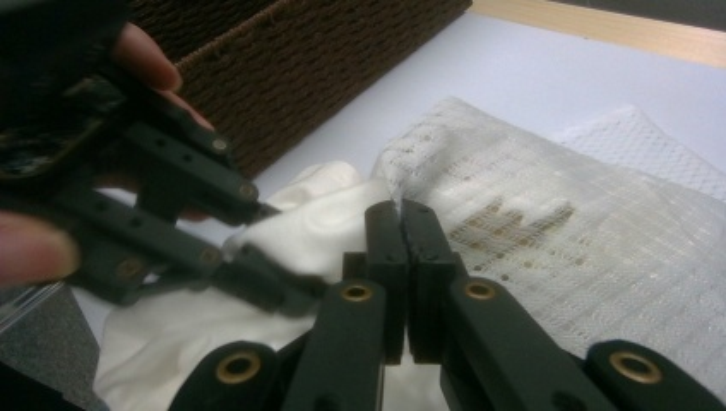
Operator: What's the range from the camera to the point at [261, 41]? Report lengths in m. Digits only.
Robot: 0.279
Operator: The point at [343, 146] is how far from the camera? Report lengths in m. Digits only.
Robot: 0.347
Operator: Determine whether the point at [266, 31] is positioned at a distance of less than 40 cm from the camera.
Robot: yep
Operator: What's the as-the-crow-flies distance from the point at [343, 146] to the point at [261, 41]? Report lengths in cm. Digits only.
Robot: 11.3
